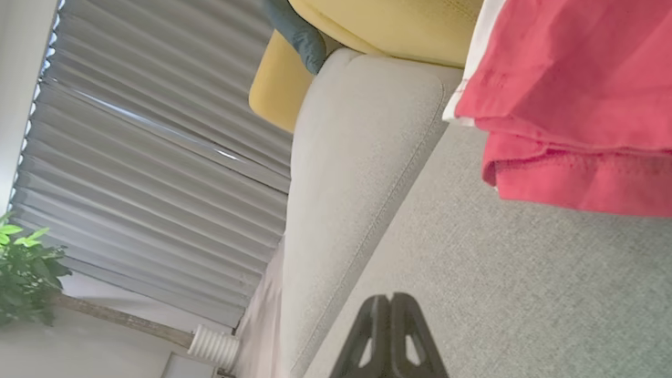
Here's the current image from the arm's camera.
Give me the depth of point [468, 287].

229mm.

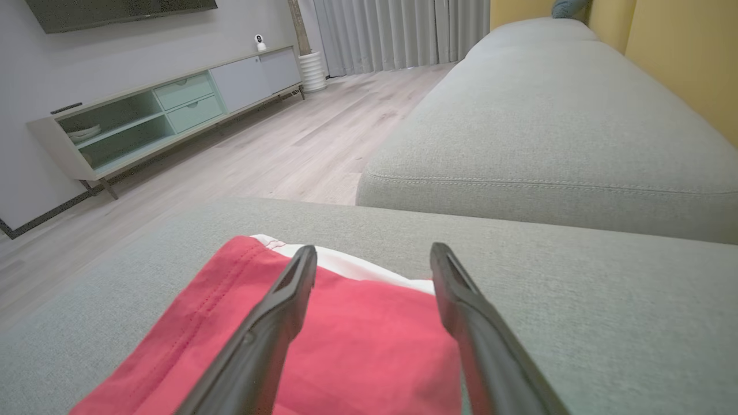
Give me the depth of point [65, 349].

234mm.

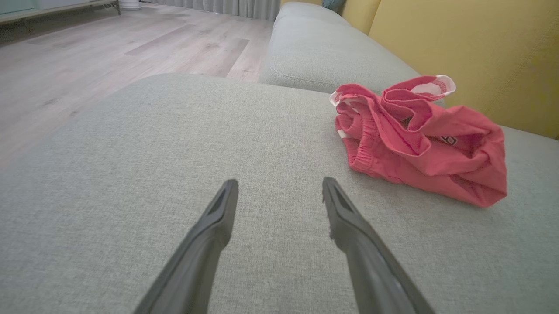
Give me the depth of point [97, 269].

138mm.

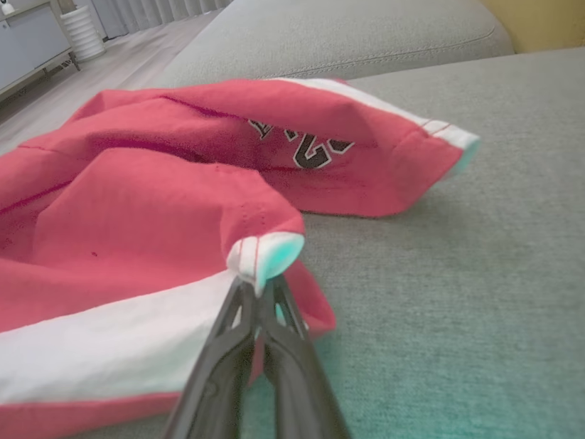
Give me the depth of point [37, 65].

2364mm.

